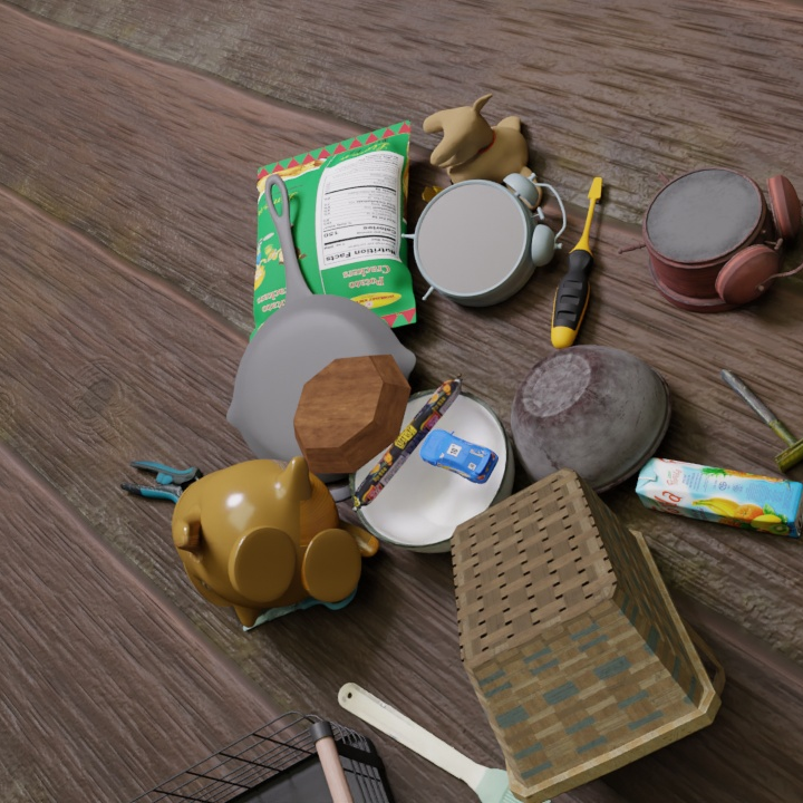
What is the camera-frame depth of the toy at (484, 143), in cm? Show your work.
Edge pixels: (424, 131), (522, 131)
Physical size across the view ≈ 10.3 cm
Apparent size = 522 - 424 = 98 px
Focal length ≈ 1020 px
Depth = focal length · physical size / apparent size = 1020 · 10.3 / 98 = 107.2 cm
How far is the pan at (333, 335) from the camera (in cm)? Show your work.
Edge pixels: (267, 178), (412, 373)
Physical size across the view ≈ 24.8 cm
Apparent size = √((412 - 267)² + (373 - 178)²) = 243 px
Depth = focal length · physical size / apparent size = 1020 · 24.8 / 243 = 104.1 cm
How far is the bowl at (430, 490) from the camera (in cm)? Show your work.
Edge pixels: (495, 414), (381, 542)
Physical size across the view ≈ 15.5 cm
Apparent size = √((495 - 381)² + (542 - 414)²) = 171 px
Depth = focal length · physical size / apparent size = 1020 · 15.5 / 171 = 92.5 cm
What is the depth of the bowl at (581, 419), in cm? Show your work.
Edge pixels: (510, 416), (671, 416)
Physical size across the view ≈ 13.8 cm
Apparent size = 671 - 510 = 161 px
Depth = focal length · physical size / apparent size = 1020 · 13.8 / 161 = 87.4 cm
